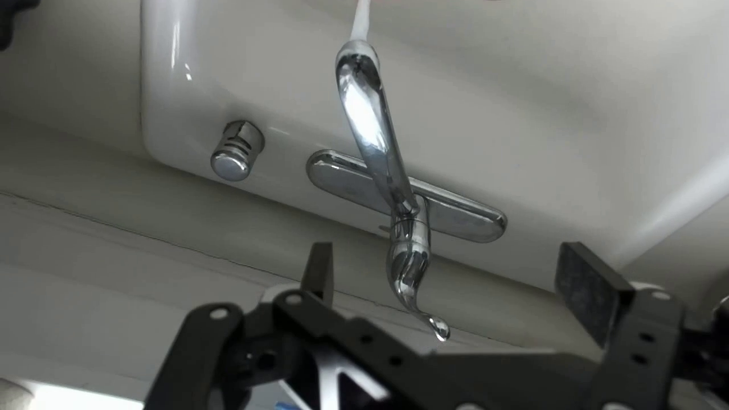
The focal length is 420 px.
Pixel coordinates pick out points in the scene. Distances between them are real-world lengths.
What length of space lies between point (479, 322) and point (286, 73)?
1.291ft

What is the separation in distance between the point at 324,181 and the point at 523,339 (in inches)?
13.53

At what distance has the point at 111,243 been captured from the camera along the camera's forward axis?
0.453m

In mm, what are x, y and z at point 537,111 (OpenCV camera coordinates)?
(243, -136, 596)

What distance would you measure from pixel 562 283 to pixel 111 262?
1.454 ft

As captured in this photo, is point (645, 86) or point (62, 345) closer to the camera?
point (62, 345)

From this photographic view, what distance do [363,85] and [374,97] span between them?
11 mm

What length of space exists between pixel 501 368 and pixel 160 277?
43.8cm

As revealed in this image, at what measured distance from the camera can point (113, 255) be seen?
1.458 feet

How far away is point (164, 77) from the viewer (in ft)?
1.388

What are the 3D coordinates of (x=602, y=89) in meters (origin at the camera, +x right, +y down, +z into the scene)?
(0.326, -0.163, 0.577)

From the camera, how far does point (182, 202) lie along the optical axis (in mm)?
497

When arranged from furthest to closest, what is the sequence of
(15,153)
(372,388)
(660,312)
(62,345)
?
(15,153), (62,345), (660,312), (372,388)

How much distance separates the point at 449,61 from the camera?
1.887ft

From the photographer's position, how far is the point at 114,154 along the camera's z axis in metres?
0.497

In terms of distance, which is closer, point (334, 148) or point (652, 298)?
point (652, 298)

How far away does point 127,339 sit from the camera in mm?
389

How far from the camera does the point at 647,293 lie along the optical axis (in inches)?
4.63

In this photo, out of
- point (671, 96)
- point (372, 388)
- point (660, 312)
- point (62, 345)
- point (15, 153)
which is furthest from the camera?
point (671, 96)

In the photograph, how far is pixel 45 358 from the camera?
351 millimetres

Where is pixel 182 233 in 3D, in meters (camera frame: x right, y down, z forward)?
(-0.213, 0.030, 0.483)

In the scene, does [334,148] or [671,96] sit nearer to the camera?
[334,148]

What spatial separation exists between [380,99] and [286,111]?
0.669 ft
